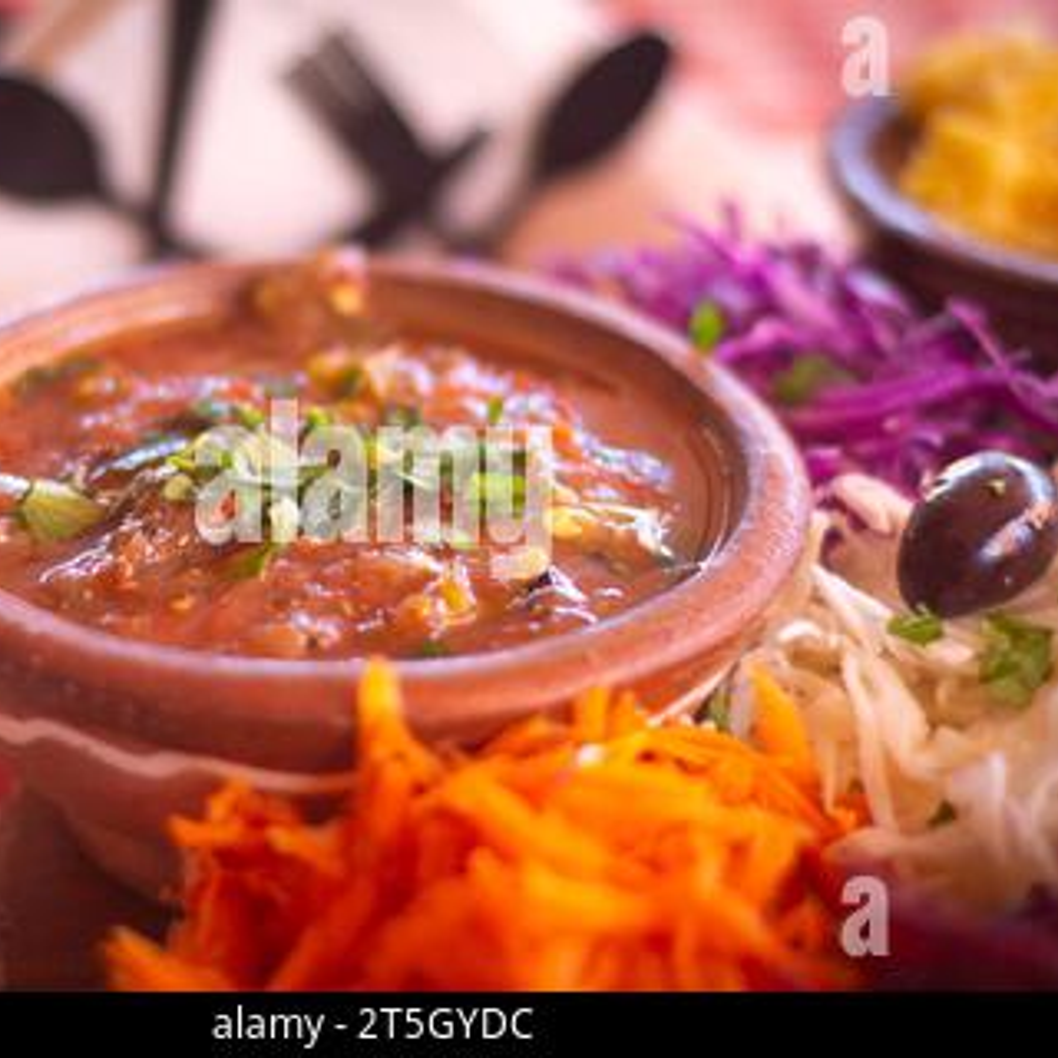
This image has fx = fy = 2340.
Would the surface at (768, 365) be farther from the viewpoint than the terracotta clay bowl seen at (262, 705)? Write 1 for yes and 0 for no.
1

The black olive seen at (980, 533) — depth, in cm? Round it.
32 cm.

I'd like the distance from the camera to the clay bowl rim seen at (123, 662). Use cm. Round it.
28 cm.

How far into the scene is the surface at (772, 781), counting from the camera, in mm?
290 mm.

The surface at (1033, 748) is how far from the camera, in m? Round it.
0.30 m.

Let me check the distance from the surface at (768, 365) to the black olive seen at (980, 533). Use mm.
80 mm.

